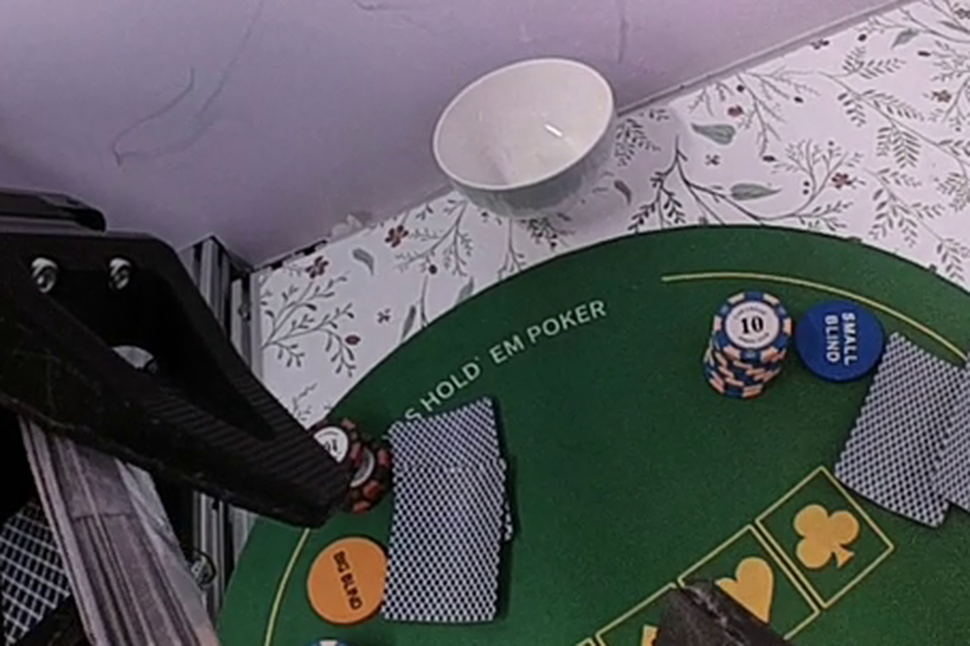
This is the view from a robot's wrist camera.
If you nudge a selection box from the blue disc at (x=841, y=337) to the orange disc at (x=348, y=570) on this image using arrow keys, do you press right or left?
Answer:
left
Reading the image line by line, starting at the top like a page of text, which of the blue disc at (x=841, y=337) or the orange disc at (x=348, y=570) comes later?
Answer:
the orange disc
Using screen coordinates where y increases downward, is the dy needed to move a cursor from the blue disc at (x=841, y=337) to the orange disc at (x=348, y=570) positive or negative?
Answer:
positive
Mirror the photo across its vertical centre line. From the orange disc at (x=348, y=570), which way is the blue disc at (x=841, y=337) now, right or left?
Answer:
left
